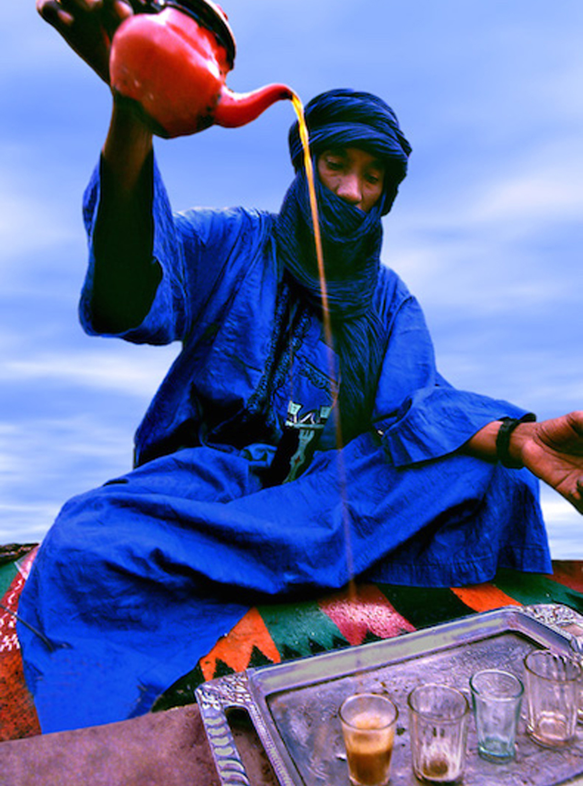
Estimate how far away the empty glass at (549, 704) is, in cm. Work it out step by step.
Edges: (552, 651), (552, 746)
True size ≈ 14.1 cm
Size in the image = 746 − 651 = 95 px
Focal length ≈ 550 px
Distance = focal length × true size ÷ size in the image = 550 × 14.1 ÷ 95 = 81.6 cm
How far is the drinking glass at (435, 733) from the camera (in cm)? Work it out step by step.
Edges: (438, 684), (438, 783)
True size ≈ 13.3 cm
Size in the image = 783 − 684 = 99 px
Distance = focal length × true size ÷ size in the image = 550 × 13.3 ÷ 99 = 73.9 cm
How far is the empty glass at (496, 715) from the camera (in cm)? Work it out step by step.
Edges: (493, 669), (504, 761)
True size ≈ 13.1 cm
Size in the image = √((504 − 493)² + (761 − 669)²) = 93 px
Distance = focal length × true size ÷ size in the image = 550 × 13.1 ÷ 93 = 77.5 cm
